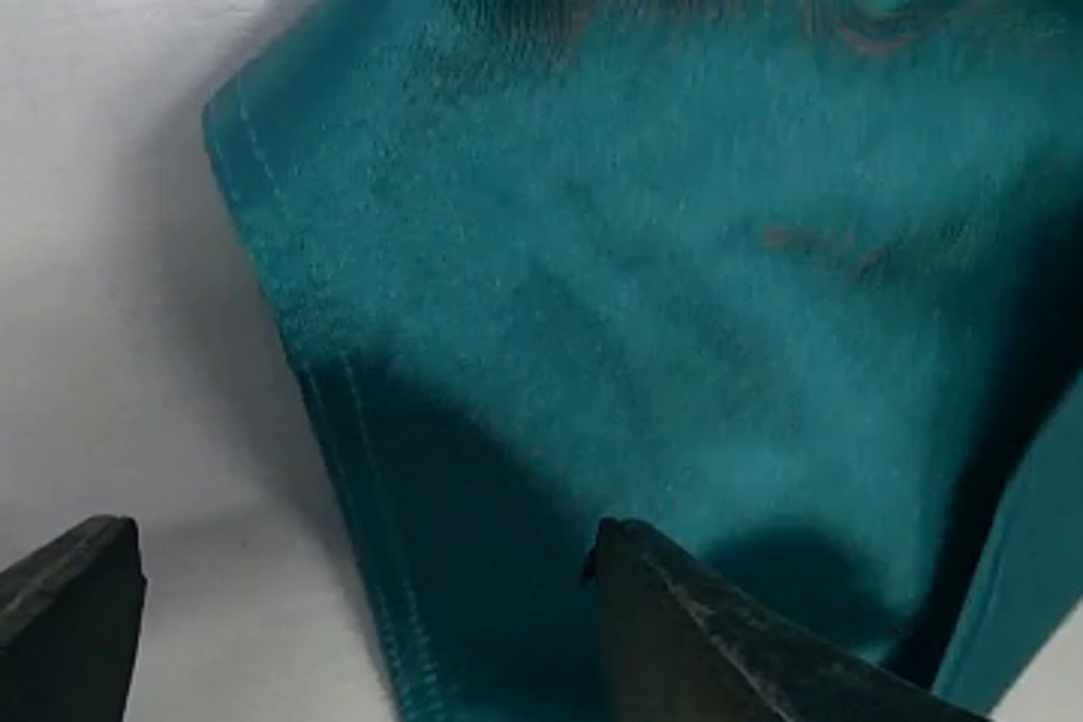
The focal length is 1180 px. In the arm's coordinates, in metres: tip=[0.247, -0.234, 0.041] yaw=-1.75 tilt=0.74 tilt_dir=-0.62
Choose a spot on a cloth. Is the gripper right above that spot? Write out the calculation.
Cloth: pixel (819, 166)
Going straight down, the gripper lands at: (294, 472)
Gap right in the picture ≈ 0.089 m
Gap up in the picture ≈ 0.044 m
Picture right, in the arm's axes = (cos(yaw), sin(yaw)) = (cos(-1.75), sin(-1.75)) = (-0.178, -0.984)
Picture up, in the arm's axes = (-sin(yaw), cos(yaw)) = (0.984, -0.178)
Move = gap right × picture right + gap up × picture up = 0.089 × (-0.178, -0.984) + 0.044 × (0.984, -0.178) = (0.027, -0.095) m
Target = tip + move = (0.247, -0.234) + (0.027, -0.095) = (0.274, -0.329) m
Length of the move = √(0.027² + (-0.095)²) = 0.099 m
Lined up (within 0.02 m)? 0.099 ≥ 0.02, so no
